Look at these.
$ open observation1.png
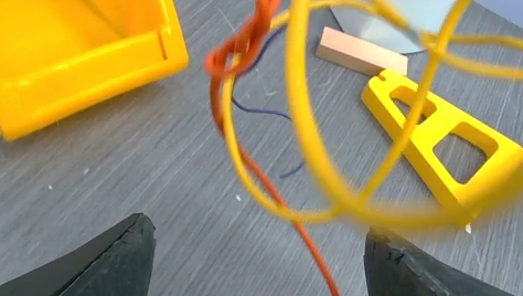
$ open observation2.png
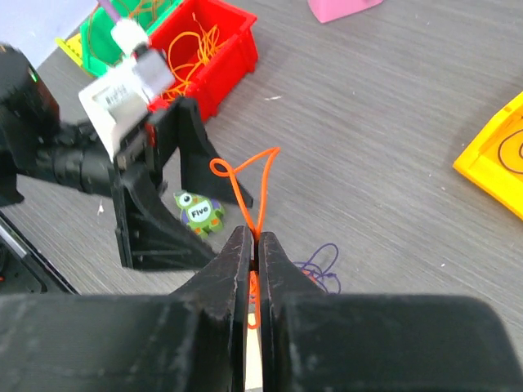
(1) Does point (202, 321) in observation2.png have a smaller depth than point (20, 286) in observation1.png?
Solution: Yes.
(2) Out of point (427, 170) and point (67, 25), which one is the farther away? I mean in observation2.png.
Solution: point (67, 25)
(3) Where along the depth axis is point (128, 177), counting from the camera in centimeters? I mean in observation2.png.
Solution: 23.8
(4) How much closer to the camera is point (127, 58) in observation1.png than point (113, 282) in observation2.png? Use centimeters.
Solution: 16.9
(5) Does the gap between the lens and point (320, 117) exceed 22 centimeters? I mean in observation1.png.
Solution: Yes.
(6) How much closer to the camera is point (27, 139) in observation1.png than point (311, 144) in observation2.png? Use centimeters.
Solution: 18.8
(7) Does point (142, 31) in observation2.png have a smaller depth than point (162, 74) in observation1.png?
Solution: Yes.
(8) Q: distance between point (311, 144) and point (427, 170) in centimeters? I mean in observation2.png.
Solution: 14.6
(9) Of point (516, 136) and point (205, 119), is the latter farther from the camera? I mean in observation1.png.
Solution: No.
